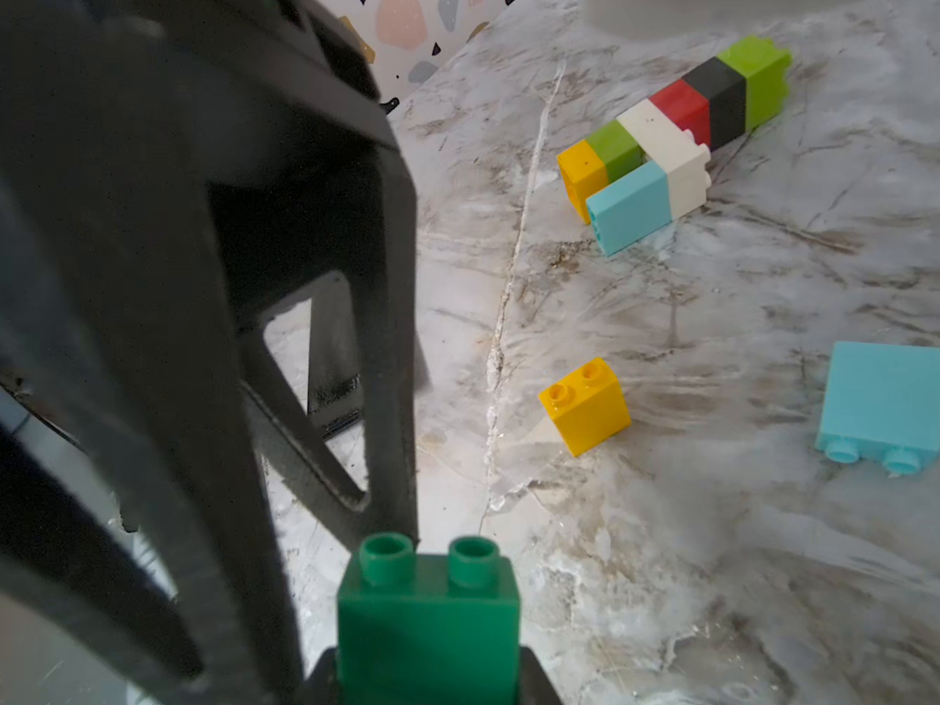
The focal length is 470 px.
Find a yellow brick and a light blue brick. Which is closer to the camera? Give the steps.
Yellow brick: at (585, 402), depth ≈ 20.0 cm
Light blue brick: at (883, 405), depth ≈ 16.8 cm
Comparison: 16.8 < 20.0
Answer: light blue brick
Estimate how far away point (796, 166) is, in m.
0.245
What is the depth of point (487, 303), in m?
0.308
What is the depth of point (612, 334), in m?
0.252
